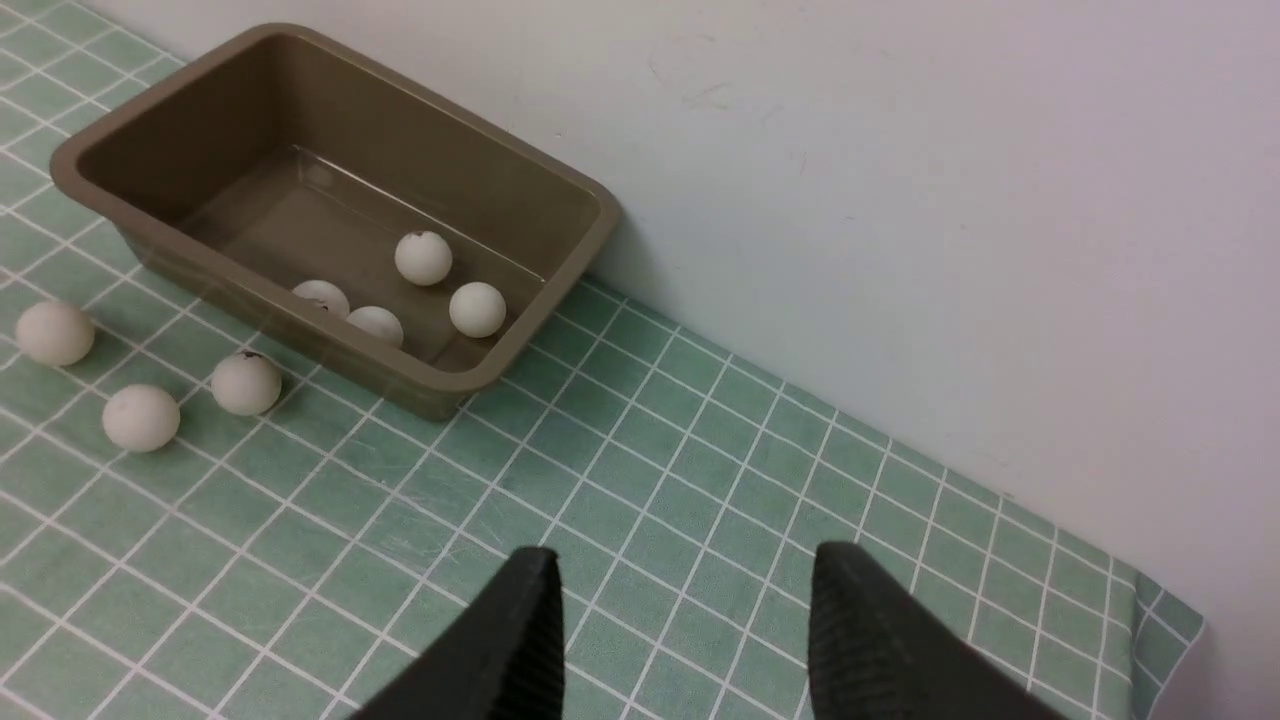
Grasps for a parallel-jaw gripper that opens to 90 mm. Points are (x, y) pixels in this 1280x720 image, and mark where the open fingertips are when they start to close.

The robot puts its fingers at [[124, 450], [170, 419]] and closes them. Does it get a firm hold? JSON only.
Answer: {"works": false, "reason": "too_narrow"}

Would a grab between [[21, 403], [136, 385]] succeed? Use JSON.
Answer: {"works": false, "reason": "misses"}

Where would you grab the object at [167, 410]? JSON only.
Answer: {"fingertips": [[88, 446], [201, 421]]}

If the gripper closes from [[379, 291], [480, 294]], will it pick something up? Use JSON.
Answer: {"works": false, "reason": "slips"}

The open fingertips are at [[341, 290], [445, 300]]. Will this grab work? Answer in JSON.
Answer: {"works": false, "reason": "misses"}

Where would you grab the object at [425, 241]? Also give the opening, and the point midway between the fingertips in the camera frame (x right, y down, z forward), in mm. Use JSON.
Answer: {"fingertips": [[381, 263], [463, 275]], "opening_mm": 60, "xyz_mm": [-177, -80, 681]}

